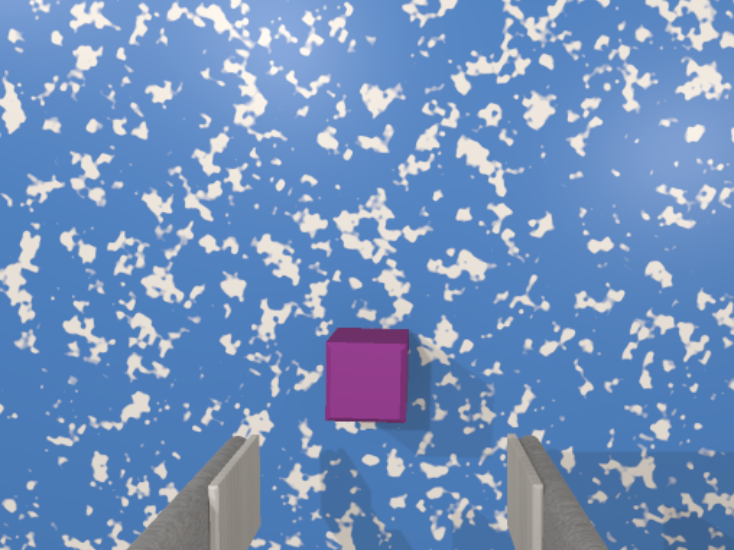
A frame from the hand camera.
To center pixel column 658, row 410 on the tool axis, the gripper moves 7.8 cm to the right and 0.2 cm up.
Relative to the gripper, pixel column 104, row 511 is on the left.
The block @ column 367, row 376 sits 2.6 cm from the gripper's fingertips.
